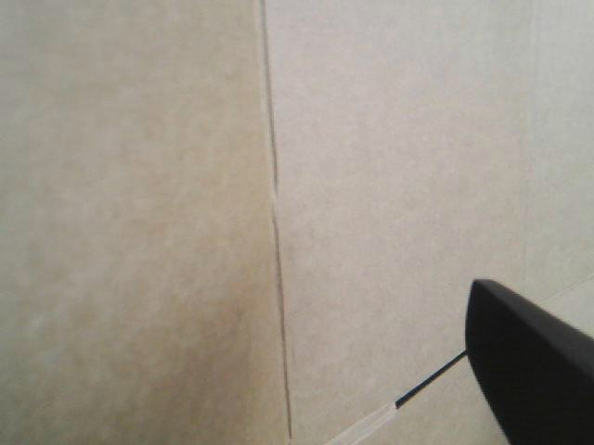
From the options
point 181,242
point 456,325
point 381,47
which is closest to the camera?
point 181,242

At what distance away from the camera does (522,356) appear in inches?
3.69

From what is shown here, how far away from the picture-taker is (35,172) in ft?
0.33

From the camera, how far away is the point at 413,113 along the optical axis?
0.591 ft

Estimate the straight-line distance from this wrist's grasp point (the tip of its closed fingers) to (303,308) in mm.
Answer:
42

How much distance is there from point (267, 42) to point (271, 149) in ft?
0.10

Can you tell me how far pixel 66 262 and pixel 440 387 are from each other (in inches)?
7.68

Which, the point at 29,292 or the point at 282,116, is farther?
the point at 282,116

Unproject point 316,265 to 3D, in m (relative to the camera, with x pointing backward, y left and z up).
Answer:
(-0.161, -0.008, -0.023)

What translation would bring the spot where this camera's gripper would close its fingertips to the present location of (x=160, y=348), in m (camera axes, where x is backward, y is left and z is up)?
(-0.008, 0.039, -0.010)

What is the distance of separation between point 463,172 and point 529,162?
6.5 cm

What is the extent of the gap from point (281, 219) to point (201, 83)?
0.05 metres

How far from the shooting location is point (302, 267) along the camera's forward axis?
0.16 m

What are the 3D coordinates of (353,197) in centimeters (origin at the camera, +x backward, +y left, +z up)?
(-16.7, -2.2, 0.1)

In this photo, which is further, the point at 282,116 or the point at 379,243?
the point at 379,243

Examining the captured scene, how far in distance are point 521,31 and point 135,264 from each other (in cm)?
20.5

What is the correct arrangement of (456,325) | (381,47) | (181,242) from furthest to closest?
(456,325) → (381,47) → (181,242)

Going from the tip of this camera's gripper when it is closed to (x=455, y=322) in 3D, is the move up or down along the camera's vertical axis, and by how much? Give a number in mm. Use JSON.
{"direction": "down", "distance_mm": 30}

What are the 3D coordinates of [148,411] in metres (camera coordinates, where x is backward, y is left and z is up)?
(-0.129, 0.040, -0.059)

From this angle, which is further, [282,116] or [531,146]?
[531,146]

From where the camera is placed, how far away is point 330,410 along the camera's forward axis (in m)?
0.18

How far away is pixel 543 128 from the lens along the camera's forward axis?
25.4 centimetres

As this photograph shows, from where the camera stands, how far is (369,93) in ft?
0.54

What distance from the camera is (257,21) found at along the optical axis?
12.9 centimetres

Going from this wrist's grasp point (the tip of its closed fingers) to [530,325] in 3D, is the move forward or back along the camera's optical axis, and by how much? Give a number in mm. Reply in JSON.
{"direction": "back", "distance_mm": 28}

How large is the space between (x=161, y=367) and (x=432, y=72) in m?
0.14

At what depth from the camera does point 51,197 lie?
4.10 inches
